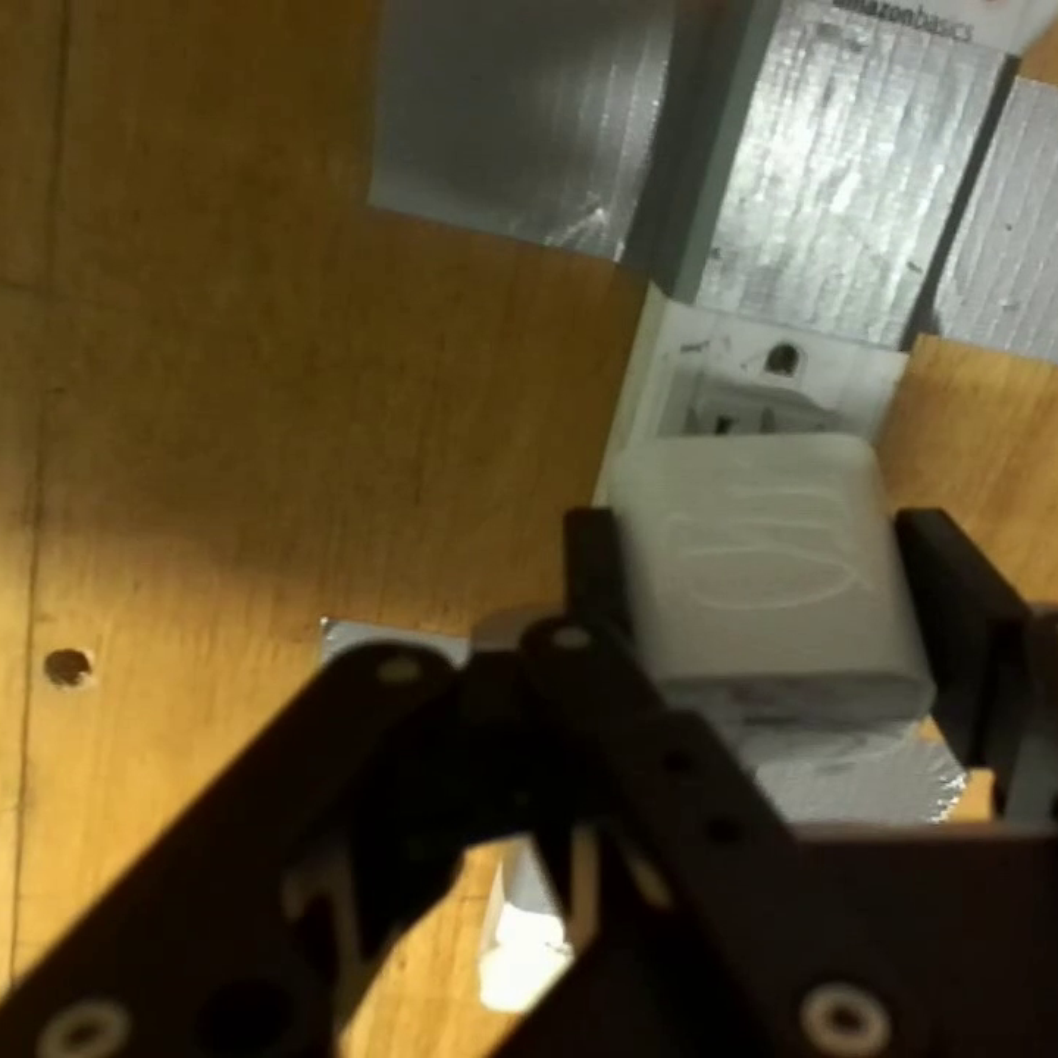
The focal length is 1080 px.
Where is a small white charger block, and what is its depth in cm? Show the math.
Position in the image: (766, 578)
Edges: (726, 437), (810, 763)
Size in the image = sqrt((810 - 726)^2 + (763 - 437)^2) = 337 px
Actual size ≈ 5.2 cm
Distance = focal length * actual size / size in the image = 1080 * 5.2 / 337 = 16.7 cm
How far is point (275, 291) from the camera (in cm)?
19.9
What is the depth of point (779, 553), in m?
0.156
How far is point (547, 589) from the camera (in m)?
0.228
